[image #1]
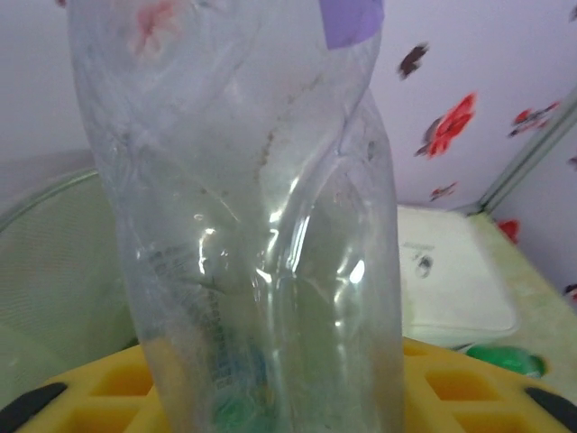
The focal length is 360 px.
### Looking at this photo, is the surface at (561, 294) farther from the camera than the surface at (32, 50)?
yes

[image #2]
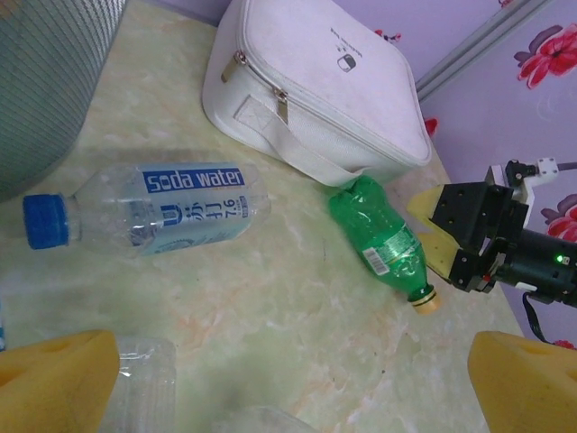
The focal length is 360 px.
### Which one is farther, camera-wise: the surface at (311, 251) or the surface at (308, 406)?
The surface at (311, 251) is deeper.

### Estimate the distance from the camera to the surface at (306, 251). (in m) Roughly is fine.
0.36 m or so.

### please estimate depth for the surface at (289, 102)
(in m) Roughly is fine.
Somewhere near 0.32 m.

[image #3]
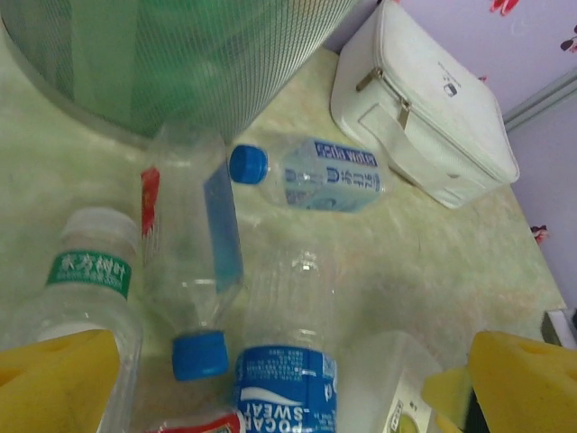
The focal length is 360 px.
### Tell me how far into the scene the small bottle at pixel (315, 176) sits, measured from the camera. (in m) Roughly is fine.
0.29 m or so.

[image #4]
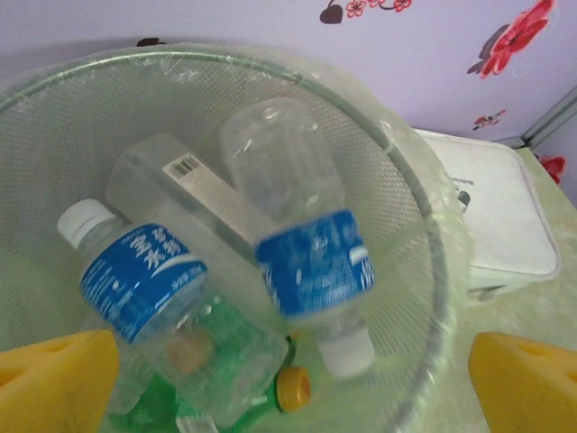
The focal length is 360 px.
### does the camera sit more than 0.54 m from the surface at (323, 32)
no

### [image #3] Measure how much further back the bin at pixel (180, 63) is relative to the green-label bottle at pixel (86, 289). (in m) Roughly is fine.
by 0.04 m

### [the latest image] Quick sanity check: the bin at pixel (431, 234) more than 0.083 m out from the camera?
yes

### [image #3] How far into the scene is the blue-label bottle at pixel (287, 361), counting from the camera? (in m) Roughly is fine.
I'd estimate 0.20 m.

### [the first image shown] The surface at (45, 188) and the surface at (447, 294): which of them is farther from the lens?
The surface at (447, 294) is the more distant one.

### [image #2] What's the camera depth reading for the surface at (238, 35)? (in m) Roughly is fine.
Around 0.31 m.

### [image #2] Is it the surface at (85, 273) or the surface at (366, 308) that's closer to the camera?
I'd say the surface at (85, 273).

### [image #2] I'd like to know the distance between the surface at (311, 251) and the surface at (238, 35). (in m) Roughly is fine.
About 0.21 m.

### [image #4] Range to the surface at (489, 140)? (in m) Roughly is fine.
Estimated at 0.71 m.

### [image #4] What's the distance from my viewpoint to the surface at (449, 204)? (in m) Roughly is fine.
Close to 0.20 m.

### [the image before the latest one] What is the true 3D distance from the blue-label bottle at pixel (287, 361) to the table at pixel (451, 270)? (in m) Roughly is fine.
It comes to 0.32 m.

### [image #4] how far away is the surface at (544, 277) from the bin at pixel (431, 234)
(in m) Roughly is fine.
approx 0.35 m

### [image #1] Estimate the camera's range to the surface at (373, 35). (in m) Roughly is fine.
0.36 m or so.

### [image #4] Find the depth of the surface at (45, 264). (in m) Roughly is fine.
0.24 m from the camera.

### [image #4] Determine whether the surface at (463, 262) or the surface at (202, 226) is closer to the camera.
The nearer one is the surface at (463, 262).

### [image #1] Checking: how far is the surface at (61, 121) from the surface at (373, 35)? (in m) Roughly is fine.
The distance is about 0.31 m.

